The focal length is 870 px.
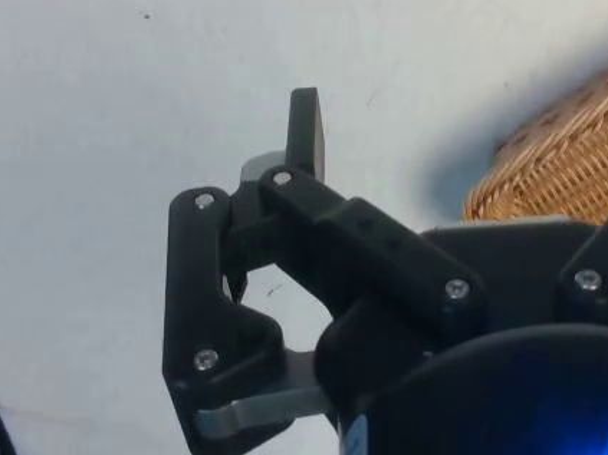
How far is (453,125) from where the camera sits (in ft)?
1.78

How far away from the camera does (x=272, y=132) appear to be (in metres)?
0.55

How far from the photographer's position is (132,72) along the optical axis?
1.703 ft

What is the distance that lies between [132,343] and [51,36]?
0.25 m

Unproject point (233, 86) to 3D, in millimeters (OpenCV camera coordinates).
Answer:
(-42, -84, 525)

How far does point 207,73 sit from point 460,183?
0.587 ft

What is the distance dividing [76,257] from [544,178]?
0.32m

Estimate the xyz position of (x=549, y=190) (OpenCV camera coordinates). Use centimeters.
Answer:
(16.1, -2.4, 56.3)

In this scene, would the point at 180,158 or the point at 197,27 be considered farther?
the point at 180,158

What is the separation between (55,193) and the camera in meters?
0.57

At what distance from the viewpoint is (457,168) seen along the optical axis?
564mm

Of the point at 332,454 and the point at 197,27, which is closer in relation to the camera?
the point at 197,27

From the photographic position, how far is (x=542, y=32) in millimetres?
503

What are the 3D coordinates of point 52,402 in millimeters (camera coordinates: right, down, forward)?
(-195, 137, 705)

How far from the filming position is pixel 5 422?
0.72 metres

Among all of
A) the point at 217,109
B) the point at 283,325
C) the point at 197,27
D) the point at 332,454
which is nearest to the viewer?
the point at 197,27

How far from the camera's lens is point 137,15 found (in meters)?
0.50

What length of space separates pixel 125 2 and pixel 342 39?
12.2cm

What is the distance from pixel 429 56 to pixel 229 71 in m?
0.12

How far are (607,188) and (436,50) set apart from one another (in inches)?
6.05

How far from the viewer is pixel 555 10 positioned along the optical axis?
494 millimetres

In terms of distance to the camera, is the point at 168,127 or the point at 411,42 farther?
the point at 168,127

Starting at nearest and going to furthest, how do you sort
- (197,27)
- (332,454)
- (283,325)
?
(197,27) → (283,325) → (332,454)
